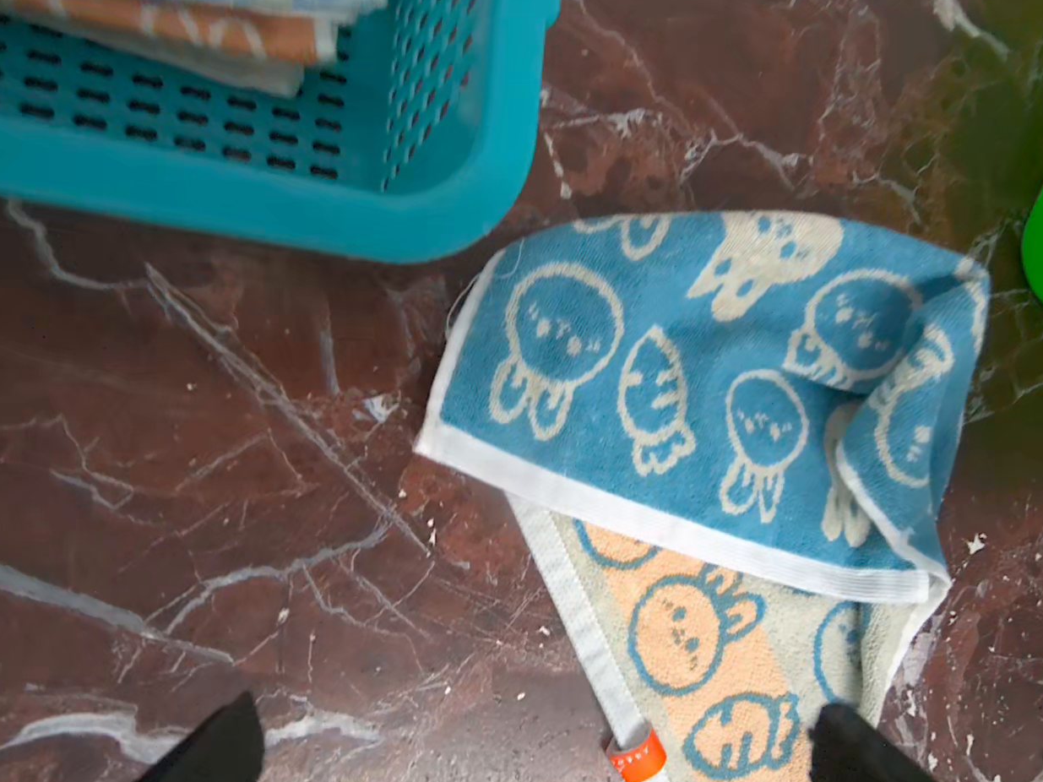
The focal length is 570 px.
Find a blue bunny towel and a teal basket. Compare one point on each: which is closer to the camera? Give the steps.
Blue bunny towel: pixel (701, 379), depth ≈ 25.5 cm
Teal basket: pixel (335, 157), depth ≈ 22.1 cm
Depths: 22.1 < 25.5
Answer: teal basket
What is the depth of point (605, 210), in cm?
26.4
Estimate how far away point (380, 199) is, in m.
0.123
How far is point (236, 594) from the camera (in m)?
0.205
